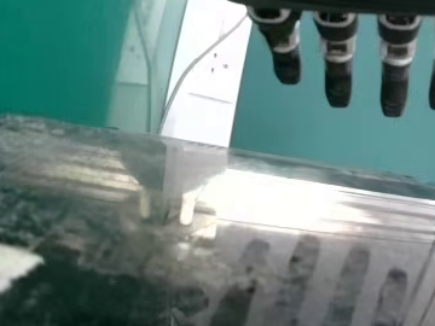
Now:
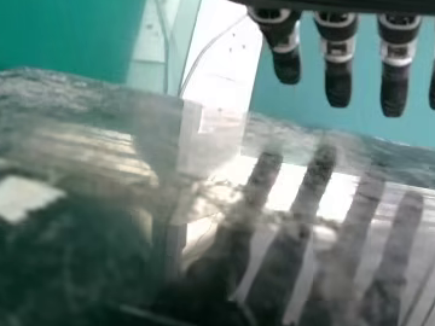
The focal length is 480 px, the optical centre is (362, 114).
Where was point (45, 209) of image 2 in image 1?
[26, 277]
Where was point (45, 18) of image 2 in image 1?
[25, 60]
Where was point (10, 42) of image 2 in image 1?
out of view
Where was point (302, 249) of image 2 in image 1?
[249, 305]
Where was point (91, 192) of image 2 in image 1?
[66, 255]
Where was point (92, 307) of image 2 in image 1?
out of view
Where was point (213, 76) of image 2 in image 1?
[195, 95]
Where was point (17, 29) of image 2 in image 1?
out of view
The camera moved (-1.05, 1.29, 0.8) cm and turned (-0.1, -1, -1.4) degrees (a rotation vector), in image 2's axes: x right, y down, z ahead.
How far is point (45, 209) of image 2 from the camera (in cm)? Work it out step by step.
Same point in image 1: (26, 277)
Lens distortion: too large to triangulate
Depth ≈ 6.3 cm
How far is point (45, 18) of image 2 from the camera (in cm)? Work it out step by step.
Same point in image 1: (25, 60)
Lens distortion: too large to triangulate
Depth ≈ 16.9 cm
